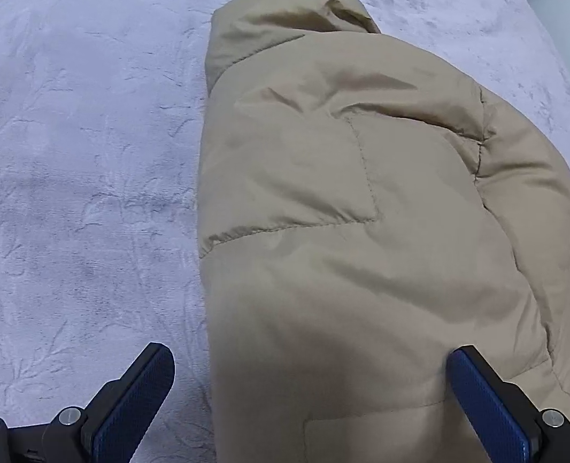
### From the camera, how far is the point at (187,70) in centimetres?
21.8 cm

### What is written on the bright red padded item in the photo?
The padded item is beige or tan rather than red, and no writing is visible on it.

### Need the closer of the point at (377,393) and the lavender plush bedspread @ (39,154) to the camera.
The point at (377,393)

### Compute the depth of the point at (79,294) in camera coordinates. Use centimetres.
15.2 cm

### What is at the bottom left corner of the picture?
A dark gripper finger

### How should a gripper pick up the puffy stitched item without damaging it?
Pinch a loose fold of the fabric gently and lift slowly, without pulling hard on the seams.

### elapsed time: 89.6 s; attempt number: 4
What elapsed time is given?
89.6 s

### What's the 3D distance the point at (470,393) to the lavender plush bedspread @ (39,154) in centimetres?
25.6 cm

